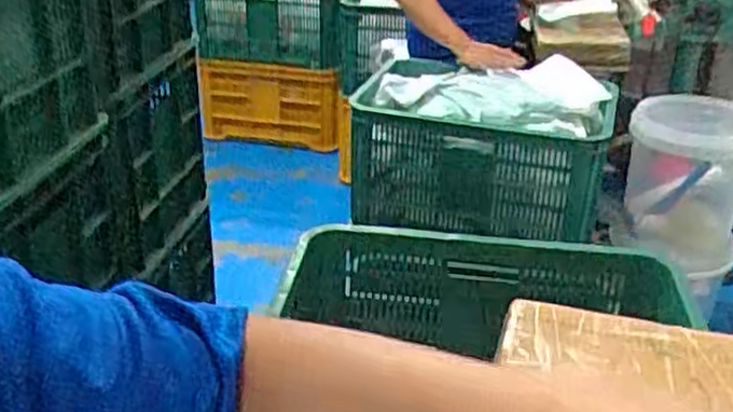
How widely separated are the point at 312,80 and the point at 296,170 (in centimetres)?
27.5

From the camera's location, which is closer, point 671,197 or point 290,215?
point 671,197

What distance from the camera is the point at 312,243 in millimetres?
1195

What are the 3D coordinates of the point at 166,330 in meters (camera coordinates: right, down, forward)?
(-0.080, 0.050, 0.313)

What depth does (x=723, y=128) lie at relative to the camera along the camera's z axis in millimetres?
1571

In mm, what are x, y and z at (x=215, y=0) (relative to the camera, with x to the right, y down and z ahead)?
(-455, -617, 2355)

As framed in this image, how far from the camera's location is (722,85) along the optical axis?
81.01 inches

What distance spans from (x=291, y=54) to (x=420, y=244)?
1.370m

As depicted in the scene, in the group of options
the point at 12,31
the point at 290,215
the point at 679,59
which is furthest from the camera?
the point at 290,215

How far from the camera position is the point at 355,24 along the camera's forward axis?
6.891ft

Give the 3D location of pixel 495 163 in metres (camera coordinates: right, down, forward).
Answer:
(0.242, -0.080, 1.475)

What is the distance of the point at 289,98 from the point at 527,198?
3.583ft

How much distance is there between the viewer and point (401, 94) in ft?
5.555

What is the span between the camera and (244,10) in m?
2.336

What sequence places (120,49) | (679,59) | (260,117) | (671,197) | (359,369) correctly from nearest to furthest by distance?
1. (359,369)
2. (120,49)
3. (671,197)
4. (679,59)
5. (260,117)

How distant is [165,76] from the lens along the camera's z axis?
46.28 inches

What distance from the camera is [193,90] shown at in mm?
1249

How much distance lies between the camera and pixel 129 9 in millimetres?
1039

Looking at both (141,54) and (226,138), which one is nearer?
(141,54)

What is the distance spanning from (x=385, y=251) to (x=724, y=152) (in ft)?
2.541

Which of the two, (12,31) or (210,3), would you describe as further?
(210,3)

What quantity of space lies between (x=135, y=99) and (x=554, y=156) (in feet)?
2.474

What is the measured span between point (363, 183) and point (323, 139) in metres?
0.842
